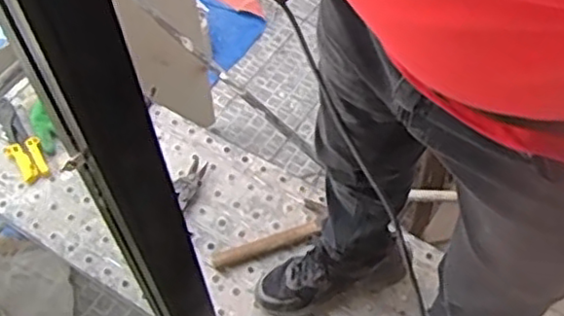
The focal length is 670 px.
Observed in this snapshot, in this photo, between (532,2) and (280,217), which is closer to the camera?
(532,2)

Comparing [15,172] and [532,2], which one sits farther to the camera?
[15,172]

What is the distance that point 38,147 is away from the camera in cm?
155.8

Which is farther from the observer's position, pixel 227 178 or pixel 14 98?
pixel 14 98

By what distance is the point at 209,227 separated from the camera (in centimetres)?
143.1

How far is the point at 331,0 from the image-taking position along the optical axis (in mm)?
623

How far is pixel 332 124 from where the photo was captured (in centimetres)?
78.9

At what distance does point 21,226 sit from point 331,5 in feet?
3.592

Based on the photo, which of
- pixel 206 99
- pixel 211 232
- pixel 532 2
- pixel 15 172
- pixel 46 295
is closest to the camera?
pixel 532 2

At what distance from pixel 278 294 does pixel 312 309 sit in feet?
0.237

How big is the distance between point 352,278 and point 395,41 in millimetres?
976

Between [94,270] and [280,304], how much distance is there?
1.298 ft

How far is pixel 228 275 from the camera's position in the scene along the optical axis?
135.5 centimetres

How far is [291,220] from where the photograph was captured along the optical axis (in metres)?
1.422

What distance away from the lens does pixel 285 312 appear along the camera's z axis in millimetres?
1284

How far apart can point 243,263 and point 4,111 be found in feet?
2.369

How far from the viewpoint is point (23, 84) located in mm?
1694

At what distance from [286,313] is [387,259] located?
223mm

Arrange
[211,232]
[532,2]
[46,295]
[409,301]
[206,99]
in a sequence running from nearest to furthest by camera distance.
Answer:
[532,2], [409,301], [211,232], [46,295], [206,99]

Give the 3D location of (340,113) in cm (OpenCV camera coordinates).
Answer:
(6.6, -5.1, 75.8)

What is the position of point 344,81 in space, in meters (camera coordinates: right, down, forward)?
(0.065, -0.080, 0.698)

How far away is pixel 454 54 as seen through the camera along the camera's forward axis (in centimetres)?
35.3

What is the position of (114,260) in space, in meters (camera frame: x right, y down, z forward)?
(-0.340, 0.208, 1.364)
